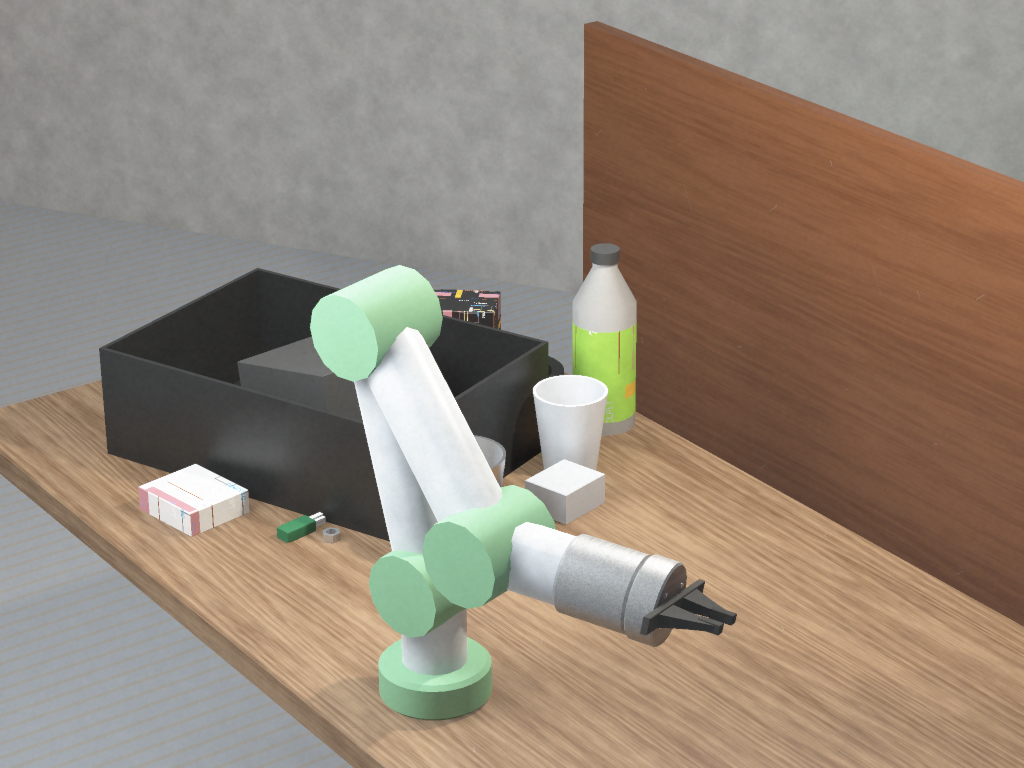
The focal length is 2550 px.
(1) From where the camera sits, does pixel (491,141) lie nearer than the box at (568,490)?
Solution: no
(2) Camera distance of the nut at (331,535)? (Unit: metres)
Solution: 2.48 metres
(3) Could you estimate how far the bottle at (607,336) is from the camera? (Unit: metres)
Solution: 2.65 metres
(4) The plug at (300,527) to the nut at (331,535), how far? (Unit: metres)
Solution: 0.03 metres
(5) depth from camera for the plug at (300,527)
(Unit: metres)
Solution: 2.48 metres
